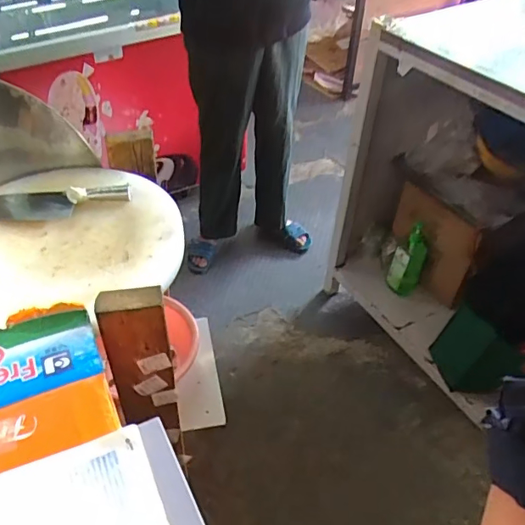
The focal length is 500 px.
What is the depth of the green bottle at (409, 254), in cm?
164.0
